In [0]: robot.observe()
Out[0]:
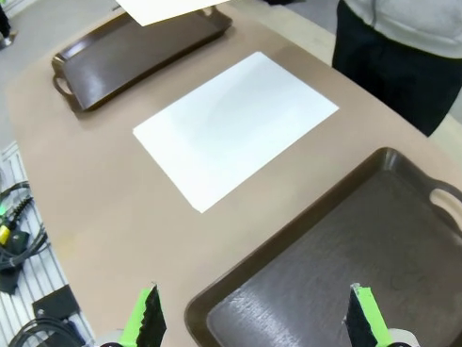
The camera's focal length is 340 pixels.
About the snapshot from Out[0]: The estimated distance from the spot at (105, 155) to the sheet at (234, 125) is 236 mm.
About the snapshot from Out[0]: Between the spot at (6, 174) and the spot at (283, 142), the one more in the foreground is the spot at (283, 142).
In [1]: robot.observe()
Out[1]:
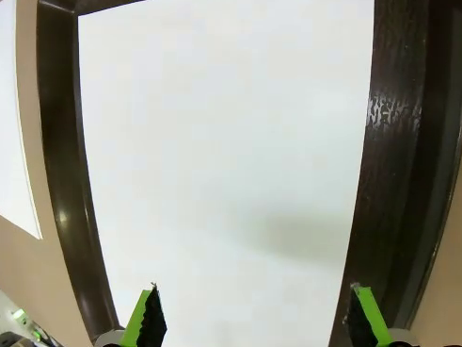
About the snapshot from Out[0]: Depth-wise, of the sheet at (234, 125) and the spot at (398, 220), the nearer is the spot at (398, 220).
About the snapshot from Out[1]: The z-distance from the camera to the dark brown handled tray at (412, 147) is 142 mm.
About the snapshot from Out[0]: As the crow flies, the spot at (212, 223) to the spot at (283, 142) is 171 mm.
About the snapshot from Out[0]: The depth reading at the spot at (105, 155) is 579 mm.
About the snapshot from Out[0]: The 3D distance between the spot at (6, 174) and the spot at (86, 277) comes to 535 mm.
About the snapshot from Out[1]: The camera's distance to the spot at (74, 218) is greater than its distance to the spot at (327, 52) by 133 mm.
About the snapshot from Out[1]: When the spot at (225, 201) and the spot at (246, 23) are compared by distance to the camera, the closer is the spot at (246, 23).
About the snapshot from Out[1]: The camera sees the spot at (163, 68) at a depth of 203 mm.
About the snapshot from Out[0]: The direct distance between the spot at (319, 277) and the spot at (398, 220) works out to 142 mm.
